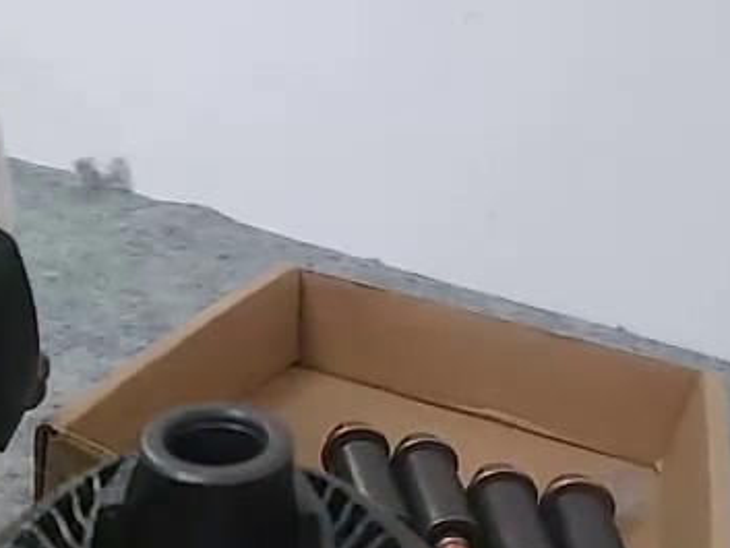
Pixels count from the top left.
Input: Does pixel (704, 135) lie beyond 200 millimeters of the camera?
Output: Yes
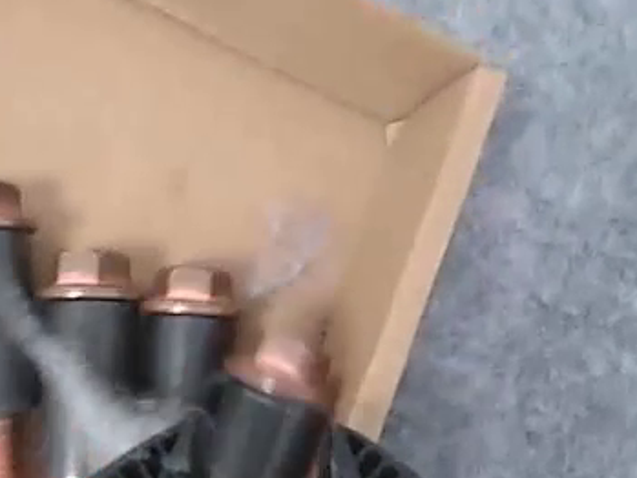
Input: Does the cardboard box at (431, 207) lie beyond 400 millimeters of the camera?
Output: No
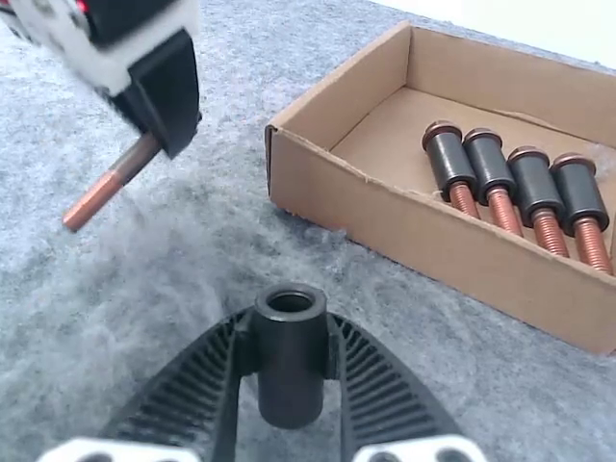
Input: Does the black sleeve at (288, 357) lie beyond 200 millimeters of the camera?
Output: No
